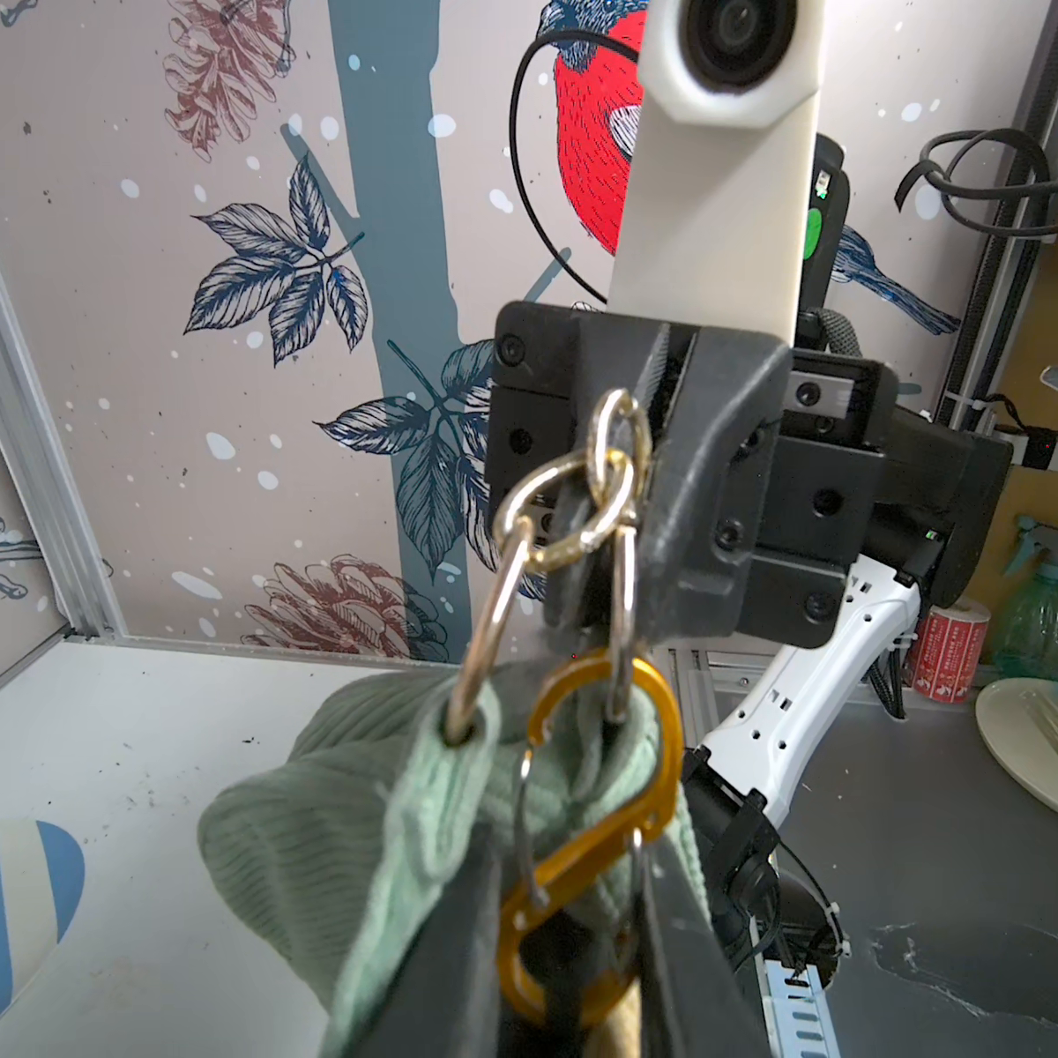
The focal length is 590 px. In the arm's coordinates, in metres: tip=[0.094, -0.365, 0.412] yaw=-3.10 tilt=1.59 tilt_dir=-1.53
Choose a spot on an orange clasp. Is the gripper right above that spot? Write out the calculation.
Orange clasp: at (662, 760)
Going straight down, the gripper lands at: (573, 852)
Offset right in the image ≈ 0.012 m
Offset up in the image ≈ -0.006 m (measured in the arm's xy plane; from this camera angle, the point appears above the landing spot)
Image right, in the arm's axes = (cos(yaw), sin(yaw)) = (cos(-3.10), sin(-3.10)) = (-0.999, -0.042)
Image up, in the arm's axes = (-sin(yaw), cos(yaw)) = (0.042, -0.999)
Move = offset right * image right + offset up * image up = 0.012 * (-0.999, -0.042) + (-0.006) * (0.042, -0.999) = (-0.012, 0.005) m
Goal = tip + move = (0.094, -0.365) + (-0.012, 0.005) = (0.082, -0.360) m
Length of the move = sqrt((-0.012)^2 + 0.005^2) = 0.013 m
Lined up (within 0.02 m)? 0.013 < 0.02, so yes
